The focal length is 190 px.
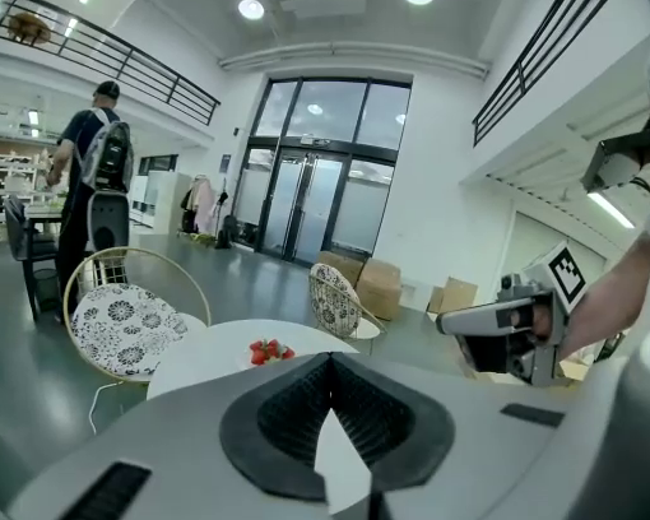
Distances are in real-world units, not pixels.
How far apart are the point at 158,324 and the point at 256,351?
528 millimetres

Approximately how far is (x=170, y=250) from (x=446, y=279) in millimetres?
5095

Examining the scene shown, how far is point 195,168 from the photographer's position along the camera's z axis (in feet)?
13.968

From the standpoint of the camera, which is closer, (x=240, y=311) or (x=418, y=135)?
(x=240, y=311)

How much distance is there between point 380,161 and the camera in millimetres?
3560

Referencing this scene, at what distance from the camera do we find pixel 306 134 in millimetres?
3847

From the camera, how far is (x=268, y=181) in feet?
13.546

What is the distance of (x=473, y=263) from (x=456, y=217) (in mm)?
901

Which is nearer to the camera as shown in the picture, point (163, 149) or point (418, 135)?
point (418, 135)

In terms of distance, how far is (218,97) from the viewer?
388.2cm

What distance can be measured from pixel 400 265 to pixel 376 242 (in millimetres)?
605

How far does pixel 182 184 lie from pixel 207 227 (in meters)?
1.399

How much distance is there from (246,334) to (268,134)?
4970mm

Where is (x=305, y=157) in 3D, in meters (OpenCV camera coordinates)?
(-0.433, -2.242, 3.898)

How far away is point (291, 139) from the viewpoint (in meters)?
3.902

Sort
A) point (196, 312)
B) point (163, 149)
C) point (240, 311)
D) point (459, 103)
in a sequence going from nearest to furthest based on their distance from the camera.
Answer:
point (196, 312) → point (240, 311) → point (459, 103) → point (163, 149)

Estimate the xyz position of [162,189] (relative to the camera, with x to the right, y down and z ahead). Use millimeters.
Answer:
(-4167, -1818, 3925)

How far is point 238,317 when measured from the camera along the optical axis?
6.105ft

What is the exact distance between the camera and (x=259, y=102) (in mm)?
3991

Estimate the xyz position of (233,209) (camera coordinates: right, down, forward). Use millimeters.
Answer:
(-2221, -1230, 4367)

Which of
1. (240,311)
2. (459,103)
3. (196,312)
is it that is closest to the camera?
(196,312)

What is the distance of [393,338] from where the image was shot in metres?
2.099
